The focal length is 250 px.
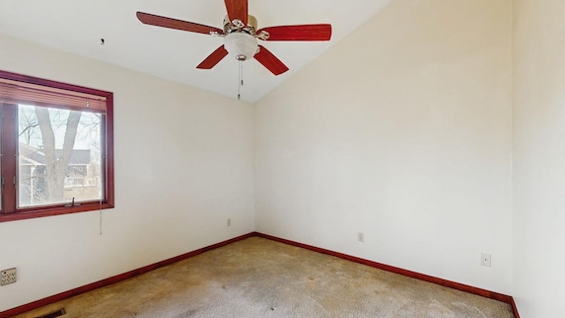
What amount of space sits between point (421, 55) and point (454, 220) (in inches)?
68.8

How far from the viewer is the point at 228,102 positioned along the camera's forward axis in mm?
3887

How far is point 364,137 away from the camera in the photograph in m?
3.08

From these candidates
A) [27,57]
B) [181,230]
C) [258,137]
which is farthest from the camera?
[258,137]

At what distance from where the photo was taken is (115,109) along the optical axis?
2663 mm

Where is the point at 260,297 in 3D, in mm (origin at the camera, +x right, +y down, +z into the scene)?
(-208, 1329, 2331)

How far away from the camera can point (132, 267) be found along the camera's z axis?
108 inches

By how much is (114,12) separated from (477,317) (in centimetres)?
389

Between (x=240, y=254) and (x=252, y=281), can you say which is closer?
(x=252, y=281)

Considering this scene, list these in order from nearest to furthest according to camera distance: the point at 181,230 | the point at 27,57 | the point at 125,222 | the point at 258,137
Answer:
the point at 27,57
the point at 125,222
the point at 181,230
the point at 258,137

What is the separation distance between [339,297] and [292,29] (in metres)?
2.34

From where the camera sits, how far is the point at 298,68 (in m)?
3.61

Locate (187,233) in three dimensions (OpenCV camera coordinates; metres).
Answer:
(-1.29, 1.01, 3.32)

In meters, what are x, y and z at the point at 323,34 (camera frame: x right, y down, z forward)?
(0.29, -0.89, 1.78)

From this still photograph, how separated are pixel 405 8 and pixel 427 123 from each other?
1.28 metres

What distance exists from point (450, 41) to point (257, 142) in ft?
9.46

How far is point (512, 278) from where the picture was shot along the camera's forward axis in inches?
87.5

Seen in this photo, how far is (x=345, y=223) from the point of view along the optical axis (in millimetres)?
3234

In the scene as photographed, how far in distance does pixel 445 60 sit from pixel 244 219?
11.4 ft

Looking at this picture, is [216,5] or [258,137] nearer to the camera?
[216,5]

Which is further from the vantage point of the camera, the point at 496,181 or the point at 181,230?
the point at 181,230

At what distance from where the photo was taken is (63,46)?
2267 mm

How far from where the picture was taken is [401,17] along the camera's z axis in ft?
9.04
